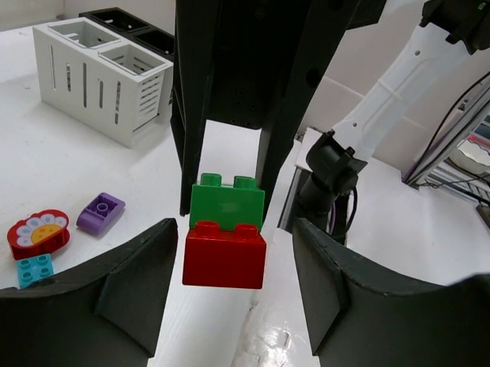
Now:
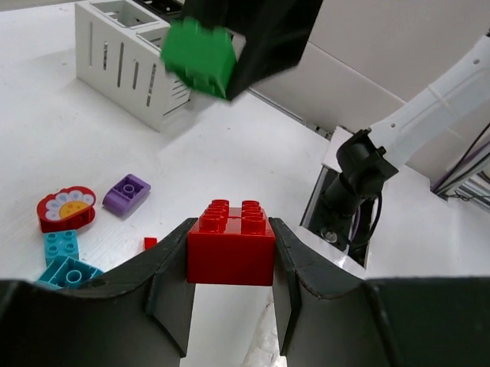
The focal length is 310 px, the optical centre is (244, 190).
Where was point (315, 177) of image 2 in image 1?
[290, 178]
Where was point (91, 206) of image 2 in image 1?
[64, 228]
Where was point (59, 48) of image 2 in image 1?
[21, 73]
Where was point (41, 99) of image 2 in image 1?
[5, 126]
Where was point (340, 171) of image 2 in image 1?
[311, 171]
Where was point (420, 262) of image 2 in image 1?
[397, 251]
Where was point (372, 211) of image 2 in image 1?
[348, 206]
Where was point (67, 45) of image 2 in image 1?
[29, 69]
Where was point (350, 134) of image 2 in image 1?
[319, 136]
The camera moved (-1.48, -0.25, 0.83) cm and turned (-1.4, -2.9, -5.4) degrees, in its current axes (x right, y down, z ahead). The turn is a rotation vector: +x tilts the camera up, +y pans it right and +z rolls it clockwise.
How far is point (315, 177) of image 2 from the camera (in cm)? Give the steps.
Same point in image 1: (290, 178)
Lens distortion: small
Corrected for the turn = (290, 178) rotated by (1.4, 2.9, 5.4) degrees = (308, 175)
Parallax in x = 308 − 315 = -7 px, too small to triangulate
Depth ≈ 61.9 cm
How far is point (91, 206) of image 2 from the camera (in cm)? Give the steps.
Same point in image 1: (64, 228)
Lens distortion: small
Corrected for the turn = (64, 228) rotated by (1.4, 2.9, 5.4) degrees = (82, 204)
Parallax in x = 82 − 91 = -9 px, too small to triangulate
Depth ≈ 36.1 cm
